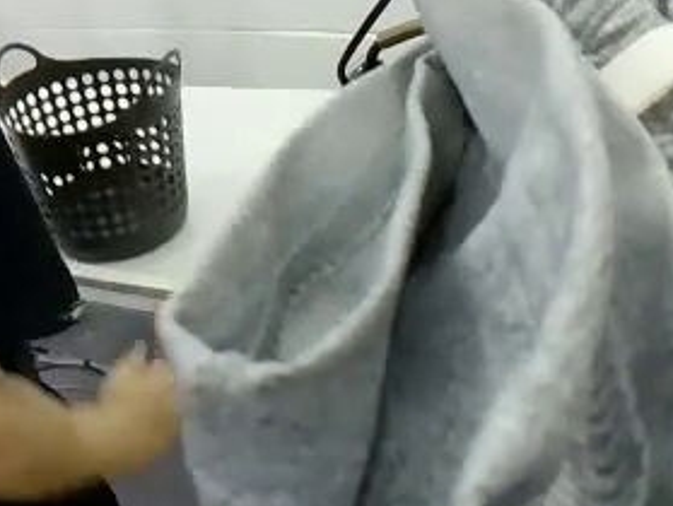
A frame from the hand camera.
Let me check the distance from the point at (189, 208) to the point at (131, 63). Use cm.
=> 20
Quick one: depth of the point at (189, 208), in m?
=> 1.13
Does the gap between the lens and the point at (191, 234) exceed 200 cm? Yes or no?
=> No
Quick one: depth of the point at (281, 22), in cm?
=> 181
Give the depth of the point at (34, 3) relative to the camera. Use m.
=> 1.95
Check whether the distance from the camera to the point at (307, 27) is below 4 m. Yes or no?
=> Yes
